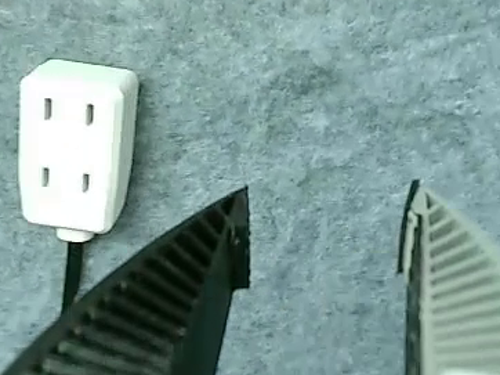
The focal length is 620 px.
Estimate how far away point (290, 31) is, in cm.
19.4
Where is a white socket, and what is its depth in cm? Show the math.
Position in the image: (78, 145)
Edges: (18, 146), (132, 155)
Size in pixels = sqrt((132 - 18)^2 + (155 - 146)^2) = 114 px
Physical size: about 3.3 cm
Distance from the camera = focal length * physical size / size in pixels = 620 * 3.3 / 114 = 17.9 cm
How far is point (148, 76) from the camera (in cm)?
19.9
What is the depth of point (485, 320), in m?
0.090
